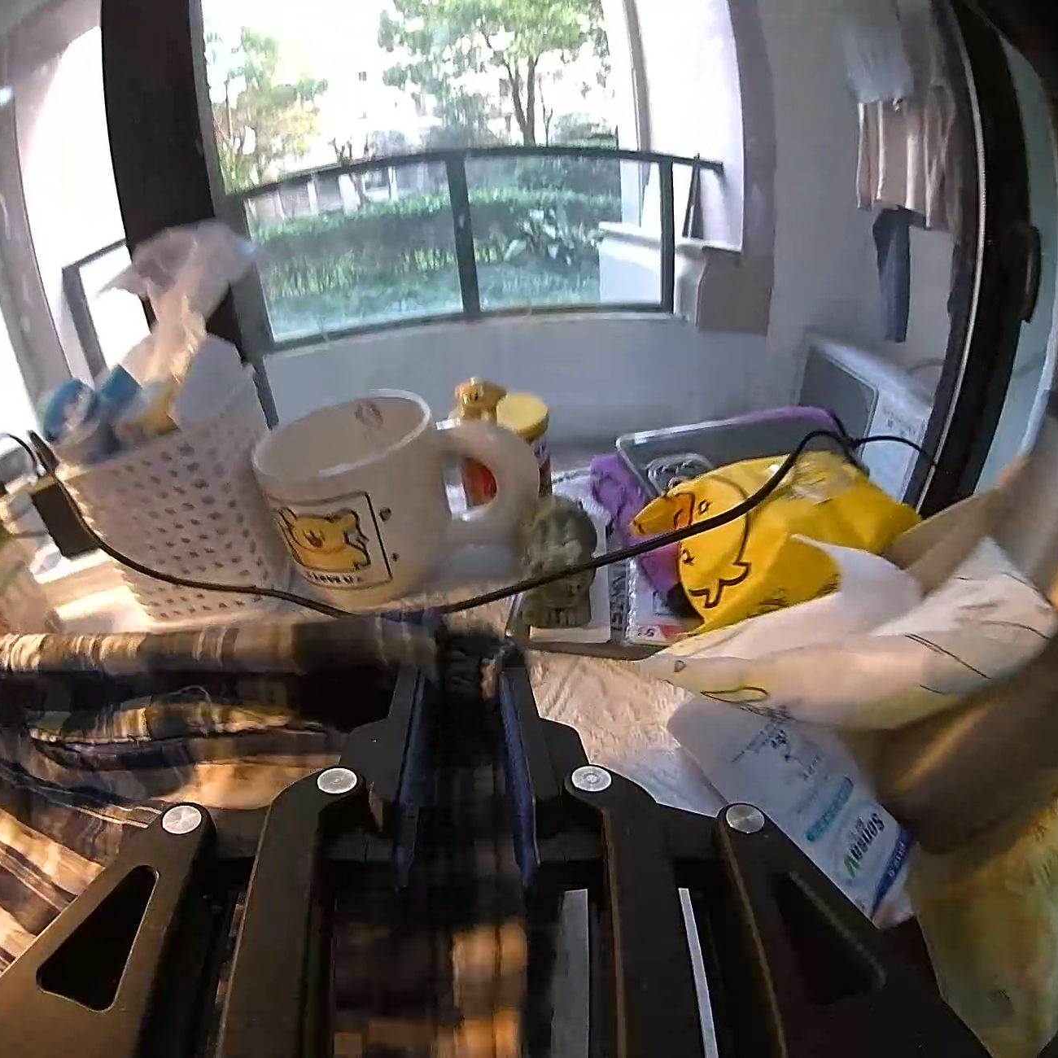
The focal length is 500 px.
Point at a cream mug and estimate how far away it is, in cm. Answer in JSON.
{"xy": [350, 479], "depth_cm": 22.0}
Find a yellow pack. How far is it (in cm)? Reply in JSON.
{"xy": [748, 567], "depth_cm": 15.1}
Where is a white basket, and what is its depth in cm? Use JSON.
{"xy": [182, 504], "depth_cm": 21.2}
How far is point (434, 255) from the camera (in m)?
1.493
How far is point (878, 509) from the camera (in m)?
0.145
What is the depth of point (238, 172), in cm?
118.9
